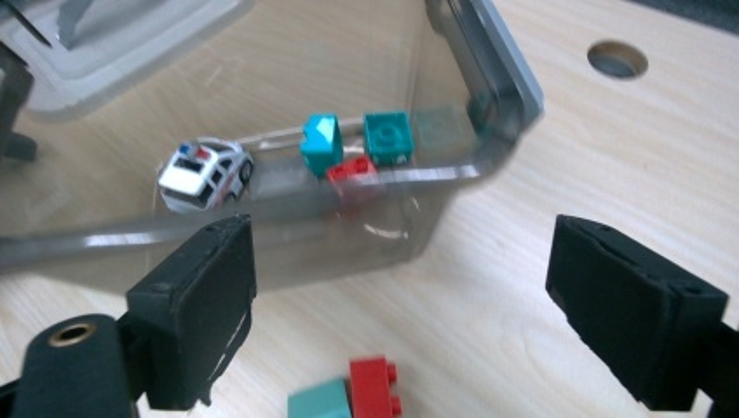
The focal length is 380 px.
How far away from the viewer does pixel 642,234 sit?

25 cm, roughly.

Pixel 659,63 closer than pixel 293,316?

no

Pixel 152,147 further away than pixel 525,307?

yes

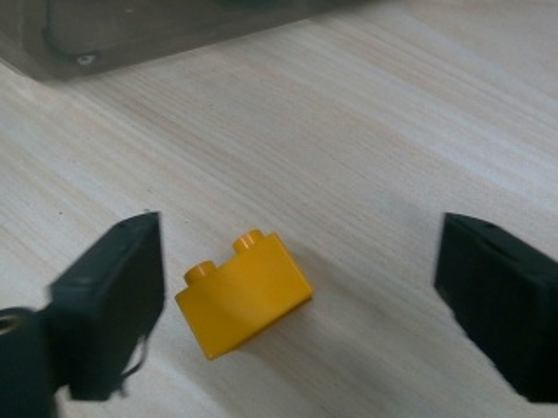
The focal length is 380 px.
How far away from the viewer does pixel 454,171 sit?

13 cm, roughly.

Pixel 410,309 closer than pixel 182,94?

yes

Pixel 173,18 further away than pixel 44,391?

yes

